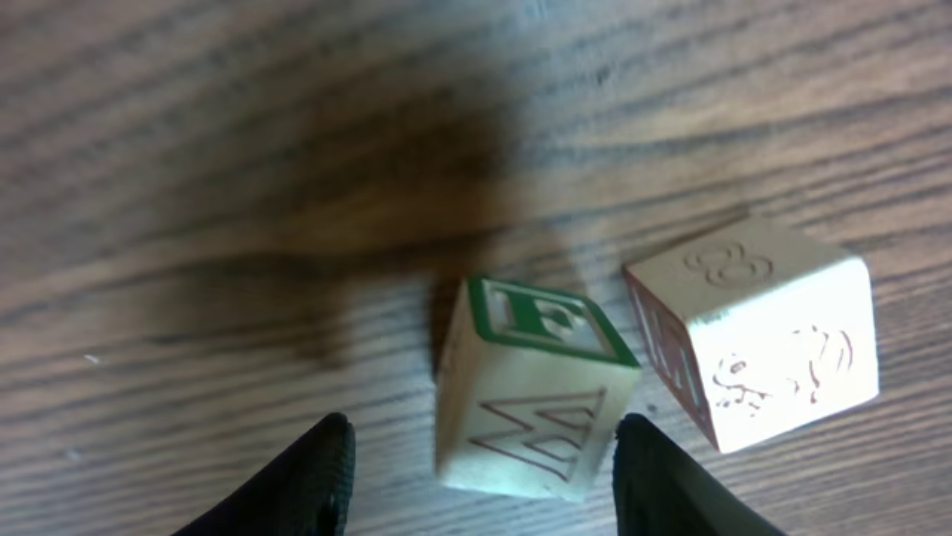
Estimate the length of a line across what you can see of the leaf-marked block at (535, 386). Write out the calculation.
True size ≈ 4.1 cm
Edges: (516, 495), (553, 290)
Size in pixels = √((553 − 516)² + (495 − 290)²) = 208 px
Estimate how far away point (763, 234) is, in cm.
9.5
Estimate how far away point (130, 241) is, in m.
0.095
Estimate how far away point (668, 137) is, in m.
0.097
